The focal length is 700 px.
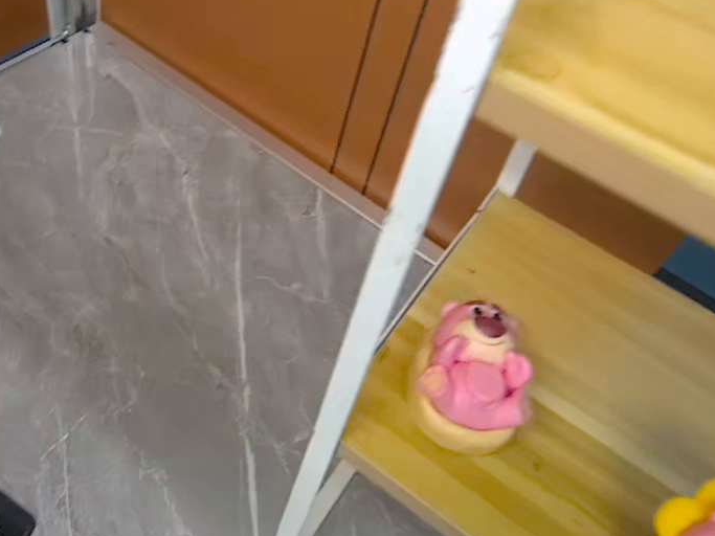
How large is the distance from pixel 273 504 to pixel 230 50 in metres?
0.420

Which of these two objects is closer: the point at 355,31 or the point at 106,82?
the point at 355,31

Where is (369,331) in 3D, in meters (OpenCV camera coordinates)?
(0.002, 0.021, 0.251)

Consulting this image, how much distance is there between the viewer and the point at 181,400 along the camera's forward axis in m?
0.477

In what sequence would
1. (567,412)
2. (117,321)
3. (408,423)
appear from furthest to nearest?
(117,321), (567,412), (408,423)

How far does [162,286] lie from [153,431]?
12.0 centimetres

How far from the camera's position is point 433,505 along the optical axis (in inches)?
11.78

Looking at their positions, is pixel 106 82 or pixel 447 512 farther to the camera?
pixel 106 82

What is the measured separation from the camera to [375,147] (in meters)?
0.652

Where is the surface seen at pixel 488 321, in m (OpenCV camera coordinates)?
(0.054, 0.022, 0.318)

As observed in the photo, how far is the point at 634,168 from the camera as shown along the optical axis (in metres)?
0.180

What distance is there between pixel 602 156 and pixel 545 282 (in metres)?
0.223

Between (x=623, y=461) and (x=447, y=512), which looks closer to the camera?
(x=447, y=512)

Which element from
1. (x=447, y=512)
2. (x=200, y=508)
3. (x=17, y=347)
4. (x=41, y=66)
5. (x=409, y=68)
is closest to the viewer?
(x=447, y=512)

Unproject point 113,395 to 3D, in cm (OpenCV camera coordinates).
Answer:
(-17.1, 8.2, 46.6)

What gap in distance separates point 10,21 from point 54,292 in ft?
1.133

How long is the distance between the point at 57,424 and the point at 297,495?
0.197 meters

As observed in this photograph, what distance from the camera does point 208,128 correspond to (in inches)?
26.07

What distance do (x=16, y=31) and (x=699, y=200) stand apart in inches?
28.31

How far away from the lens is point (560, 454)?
0.331 meters

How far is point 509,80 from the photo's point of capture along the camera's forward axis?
0.185 metres

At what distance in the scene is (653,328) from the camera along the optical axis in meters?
0.397

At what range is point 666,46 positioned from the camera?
0.694 feet
